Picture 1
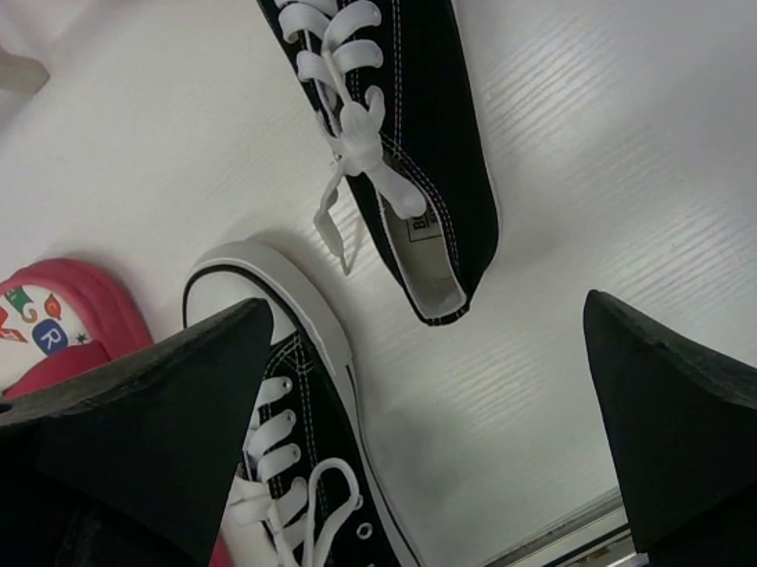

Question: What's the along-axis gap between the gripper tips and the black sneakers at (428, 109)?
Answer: 0.112 meters

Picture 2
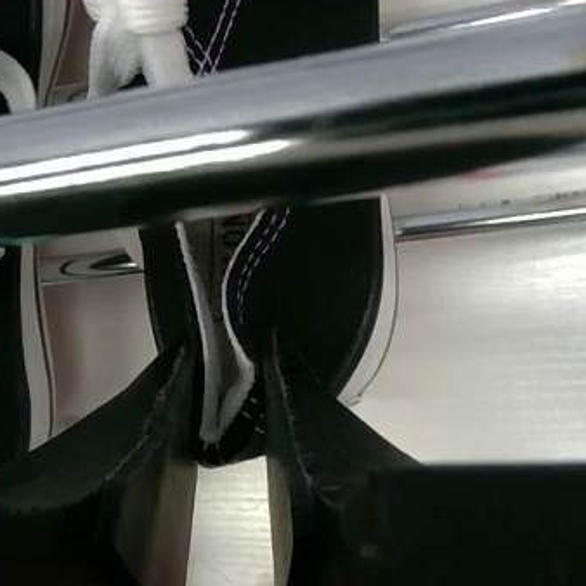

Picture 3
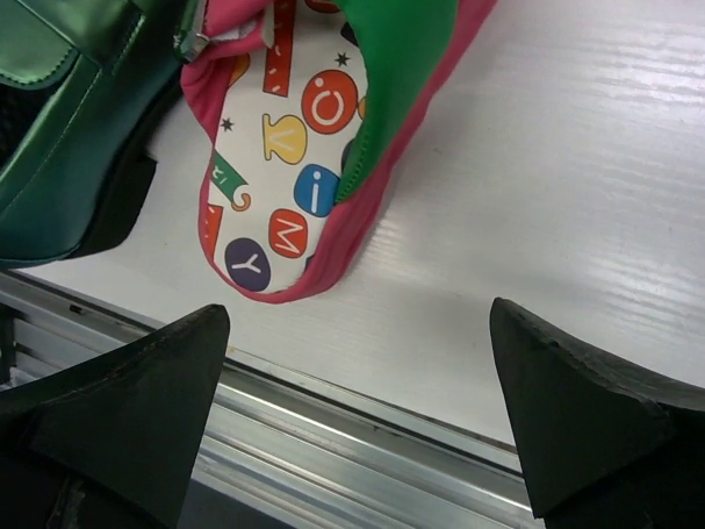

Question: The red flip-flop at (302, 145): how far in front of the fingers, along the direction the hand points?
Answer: 0.082 meters

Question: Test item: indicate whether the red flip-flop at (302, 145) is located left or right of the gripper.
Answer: left

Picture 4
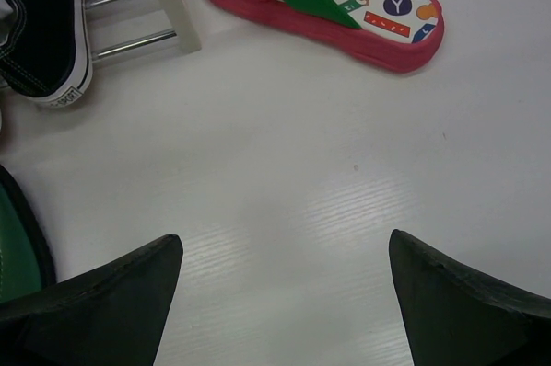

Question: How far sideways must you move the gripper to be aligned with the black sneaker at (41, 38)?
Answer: left 0.196 meters

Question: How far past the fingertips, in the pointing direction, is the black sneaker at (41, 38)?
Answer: 0.199 meters

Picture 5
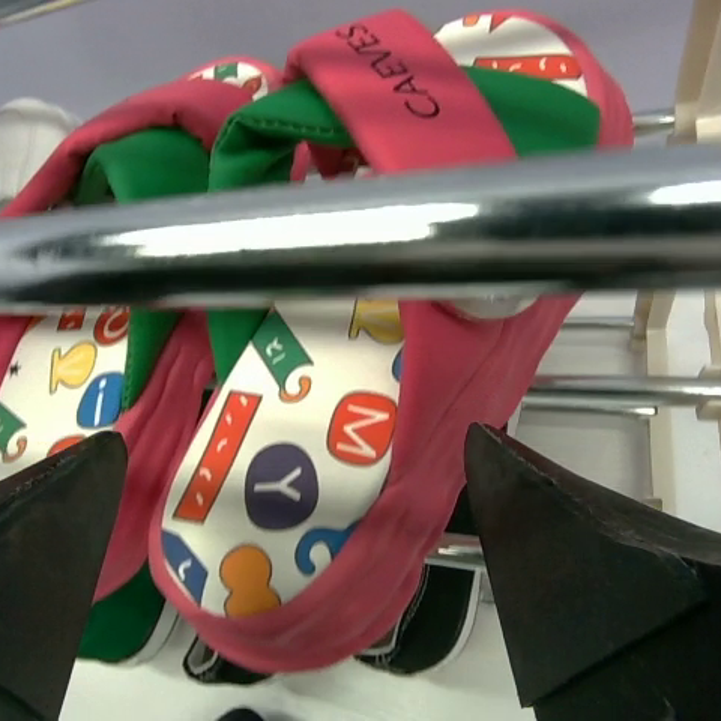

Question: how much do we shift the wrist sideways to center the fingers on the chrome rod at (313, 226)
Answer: right 0.005 meters

